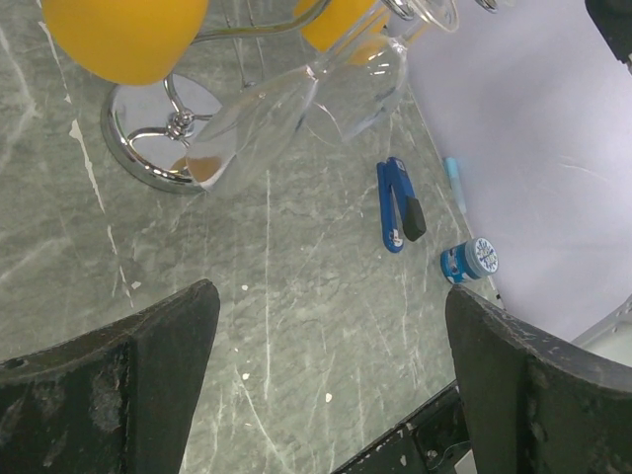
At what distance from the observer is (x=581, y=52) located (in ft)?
2.10

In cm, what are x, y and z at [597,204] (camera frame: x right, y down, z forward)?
(46.0, -5.2, 65.8)

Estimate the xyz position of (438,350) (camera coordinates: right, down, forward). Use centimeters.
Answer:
(18.4, 16.9, 62.4)

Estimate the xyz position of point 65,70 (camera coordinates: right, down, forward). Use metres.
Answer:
(-0.253, -0.169, 0.451)

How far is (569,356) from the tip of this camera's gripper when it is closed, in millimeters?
83

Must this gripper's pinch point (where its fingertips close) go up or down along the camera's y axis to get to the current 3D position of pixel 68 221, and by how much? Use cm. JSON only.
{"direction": "up", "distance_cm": 3.2}

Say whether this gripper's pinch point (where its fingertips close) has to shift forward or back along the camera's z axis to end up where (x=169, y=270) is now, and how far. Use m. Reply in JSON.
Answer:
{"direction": "forward", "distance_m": 0.290}

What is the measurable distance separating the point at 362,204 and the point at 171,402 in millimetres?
543

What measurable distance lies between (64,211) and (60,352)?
36.4 cm

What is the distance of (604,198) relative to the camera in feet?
2.13

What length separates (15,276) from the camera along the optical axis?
1.200 feet

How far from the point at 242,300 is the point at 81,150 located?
0.22 meters

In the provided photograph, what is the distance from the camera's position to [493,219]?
2.636ft

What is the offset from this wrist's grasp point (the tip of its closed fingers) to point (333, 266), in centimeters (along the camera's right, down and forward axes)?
(1.8, 2.0, 41.5)

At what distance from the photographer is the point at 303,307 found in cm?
51.5

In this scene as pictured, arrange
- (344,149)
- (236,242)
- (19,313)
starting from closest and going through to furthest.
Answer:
(19,313)
(236,242)
(344,149)

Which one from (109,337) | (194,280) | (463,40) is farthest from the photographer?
(463,40)

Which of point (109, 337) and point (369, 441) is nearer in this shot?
point (109, 337)

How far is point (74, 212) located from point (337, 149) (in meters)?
0.37

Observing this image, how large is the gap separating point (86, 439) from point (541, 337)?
94 mm

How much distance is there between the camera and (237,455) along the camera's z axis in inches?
16.27

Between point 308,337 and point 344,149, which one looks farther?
point 344,149

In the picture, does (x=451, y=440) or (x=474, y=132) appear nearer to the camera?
(x=451, y=440)

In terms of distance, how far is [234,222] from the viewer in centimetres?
50.1

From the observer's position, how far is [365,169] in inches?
26.39

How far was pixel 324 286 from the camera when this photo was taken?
0.54 metres

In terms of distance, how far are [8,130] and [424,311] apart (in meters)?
0.54
